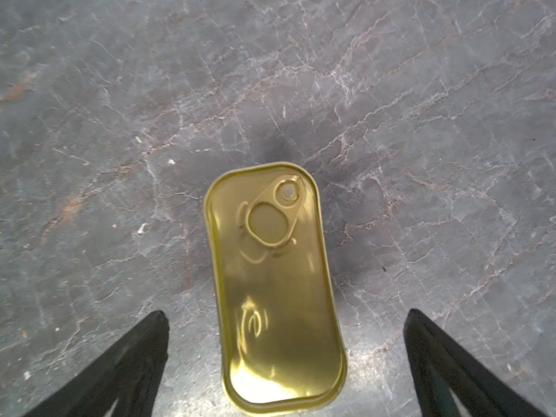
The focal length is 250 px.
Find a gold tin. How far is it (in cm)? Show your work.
Location: (283, 356)
Endpoints: (216, 295), (330, 282)
Size in the image = sqrt((330 - 216)^2 + (295 - 282)^2) = 115 px
Real size: about 5.3 cm
Depth = focal length * real size / size in the image = 250 * 5.3 / 115 = 11.5 cm
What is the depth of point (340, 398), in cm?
14.8
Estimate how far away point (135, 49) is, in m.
0.187
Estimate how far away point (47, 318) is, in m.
0.165
